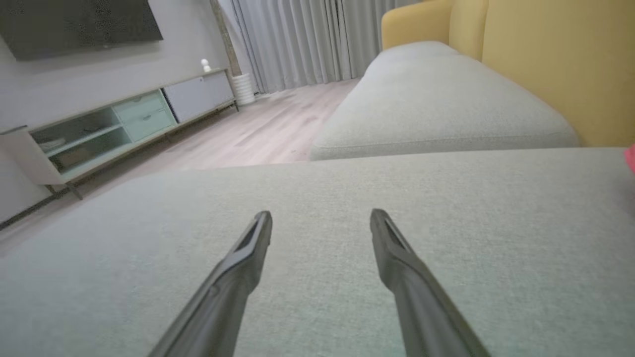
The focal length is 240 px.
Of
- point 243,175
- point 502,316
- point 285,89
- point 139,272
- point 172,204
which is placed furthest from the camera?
point 285,89

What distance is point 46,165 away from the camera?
54.75 inches

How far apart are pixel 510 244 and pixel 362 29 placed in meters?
3.661

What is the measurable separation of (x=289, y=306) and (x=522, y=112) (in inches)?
22.64

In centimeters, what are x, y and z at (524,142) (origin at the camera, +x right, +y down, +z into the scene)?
(37.7, -10.2, 43.3)

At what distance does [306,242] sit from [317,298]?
6.1 cm

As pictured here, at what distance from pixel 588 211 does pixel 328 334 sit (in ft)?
0.795

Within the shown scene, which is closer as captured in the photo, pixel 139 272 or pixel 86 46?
pixel 139 272

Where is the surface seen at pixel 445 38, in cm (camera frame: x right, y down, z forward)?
(113.7, -142.6, 212.7)

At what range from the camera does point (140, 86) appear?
2225mm

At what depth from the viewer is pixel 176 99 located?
7.174 feet

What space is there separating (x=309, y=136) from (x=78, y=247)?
1479 millimetres

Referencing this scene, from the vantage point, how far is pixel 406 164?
0.335 metres

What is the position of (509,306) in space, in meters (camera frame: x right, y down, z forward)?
(0.120, 0.068, 0.149)

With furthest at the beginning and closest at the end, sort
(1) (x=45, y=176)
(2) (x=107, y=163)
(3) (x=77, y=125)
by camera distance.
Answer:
(2) (x=107, y=163)
(3) (x=77, y=125)
(1) (x=45, y=176)

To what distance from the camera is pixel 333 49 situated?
329.6cm

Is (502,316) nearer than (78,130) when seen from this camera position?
Yes

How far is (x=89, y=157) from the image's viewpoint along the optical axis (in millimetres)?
1718

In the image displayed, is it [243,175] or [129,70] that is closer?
[243,175]

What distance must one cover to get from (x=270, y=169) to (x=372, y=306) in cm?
30.3

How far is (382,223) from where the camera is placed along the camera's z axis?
0.095 metres

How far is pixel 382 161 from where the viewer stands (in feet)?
1.190

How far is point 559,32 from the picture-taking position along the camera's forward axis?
52.4cm
